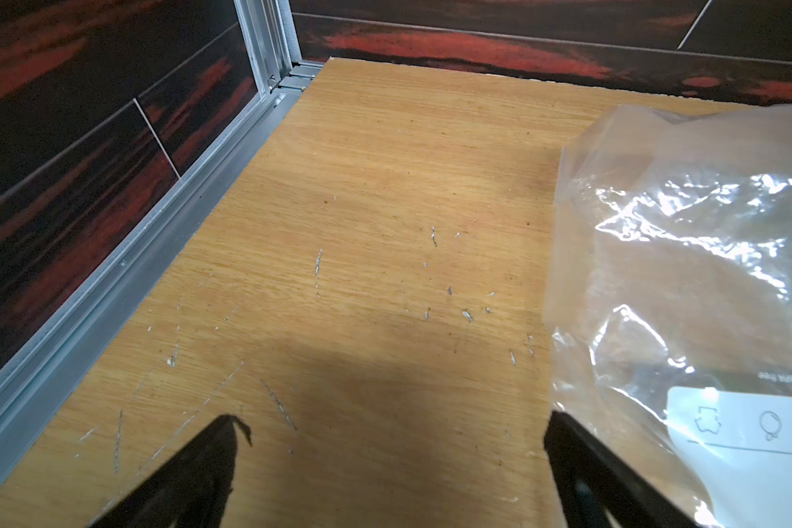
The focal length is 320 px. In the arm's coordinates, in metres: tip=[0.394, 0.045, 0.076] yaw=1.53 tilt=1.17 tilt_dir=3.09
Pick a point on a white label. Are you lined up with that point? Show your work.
White label: at (750, 442)
Spot straight below the gripper: (384, 466)
Gap right in the image: about 0.160 m
Gap up in the image: about 0.005 m
Image right, in the arm's axes = (cos(yaw), sin(yaw)) = (cos(1.53), sin(1.53)) = (0.041, 0.999)
Image up, in the arm's axes = (-sin(yaw), cos(yaw)) = (-0.999, 0.041)
Move = gap right * image right + gap up * image up = 0.160 * (0.041, 0.999) + 0.005 * (-0.999, 0.041) = (0.002, 0.160) m
New position = tip + move = (0.394, 0.045) + (0.002, 0.160) = (0.396, 0.205) m
Length of the move = sqrt(0.002^2 + 0.160^2) = 0.160 m
Lined up (within 0.02 m)? 0.160 >= 0.02, so no
